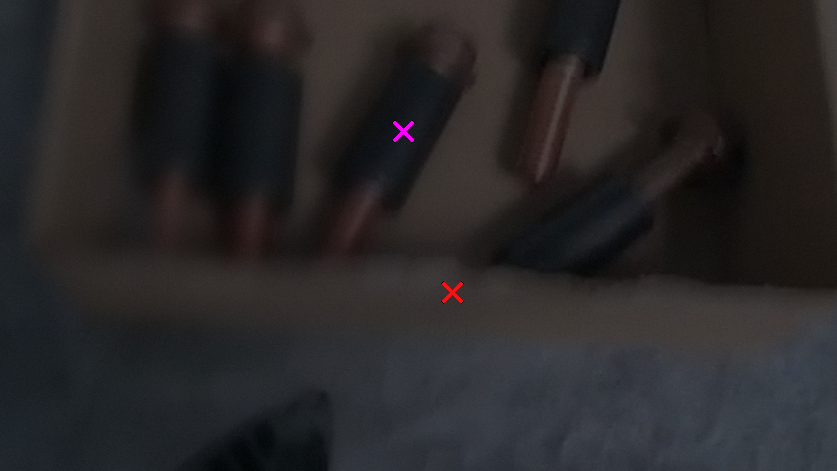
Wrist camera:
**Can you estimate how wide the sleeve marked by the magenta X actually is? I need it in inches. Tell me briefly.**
About 0.7 inches.

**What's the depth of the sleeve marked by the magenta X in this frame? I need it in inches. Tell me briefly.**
Approximately 8.4 inches.

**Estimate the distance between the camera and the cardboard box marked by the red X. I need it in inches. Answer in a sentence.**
The camera is 7.0 inches from the cardboard box marked by the red X.

